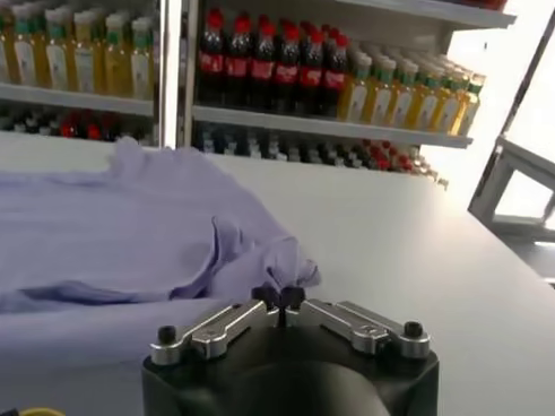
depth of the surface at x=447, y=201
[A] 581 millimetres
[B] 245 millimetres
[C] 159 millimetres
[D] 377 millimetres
[A]

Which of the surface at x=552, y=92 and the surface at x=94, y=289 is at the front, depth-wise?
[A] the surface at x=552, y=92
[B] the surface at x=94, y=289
[B]

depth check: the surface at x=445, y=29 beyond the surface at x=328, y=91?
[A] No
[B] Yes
[B]

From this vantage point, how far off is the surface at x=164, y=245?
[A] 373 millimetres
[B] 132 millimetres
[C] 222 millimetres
[A]

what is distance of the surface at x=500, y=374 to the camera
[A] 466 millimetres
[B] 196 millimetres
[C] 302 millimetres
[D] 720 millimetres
[C]

